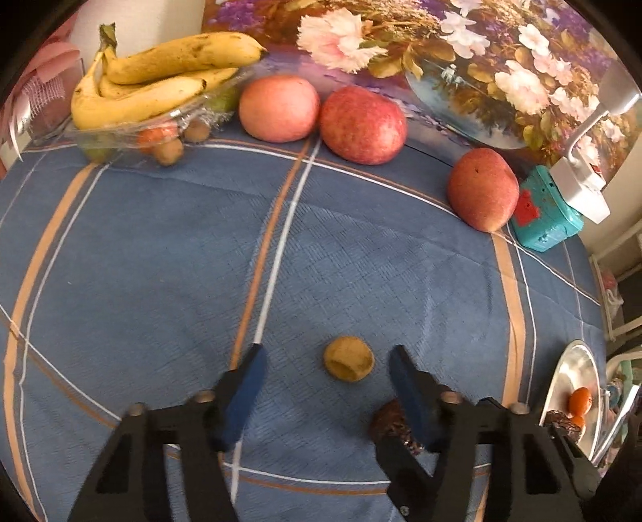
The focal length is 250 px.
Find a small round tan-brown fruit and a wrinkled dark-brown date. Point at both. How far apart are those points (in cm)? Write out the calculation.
Small round tan-brown fruit: pixel (349, 358), depth ≈ 11.8 cm
Wrinkled dark-brown date: pixel (391, 423), depth ≈ 10.6 cm
Difference across the image ≈ 3.9 cm
Depth difference = 11.8 − 10.6 = 1.2 cm
Distance = √(difference across the image² + depth difference²) = √(3.9² + 1.2²) = 4.1 cm
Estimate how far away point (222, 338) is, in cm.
12.2
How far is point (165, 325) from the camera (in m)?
0.12
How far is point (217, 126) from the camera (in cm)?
16.6
